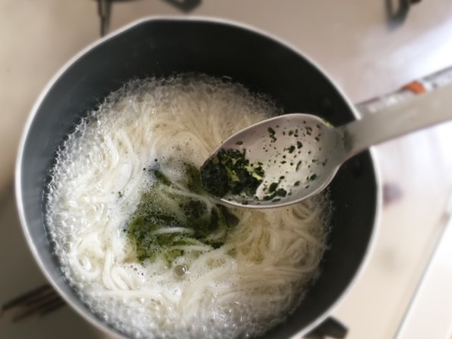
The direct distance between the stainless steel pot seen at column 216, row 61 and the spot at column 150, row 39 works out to 1.6 in.
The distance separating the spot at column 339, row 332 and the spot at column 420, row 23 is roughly 8.0 in.
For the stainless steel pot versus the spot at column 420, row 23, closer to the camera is the stainless steel pot.
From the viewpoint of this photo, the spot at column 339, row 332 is 14.5 in away.
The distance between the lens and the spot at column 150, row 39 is 13.4 in.
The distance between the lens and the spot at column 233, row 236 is 14.2 in.
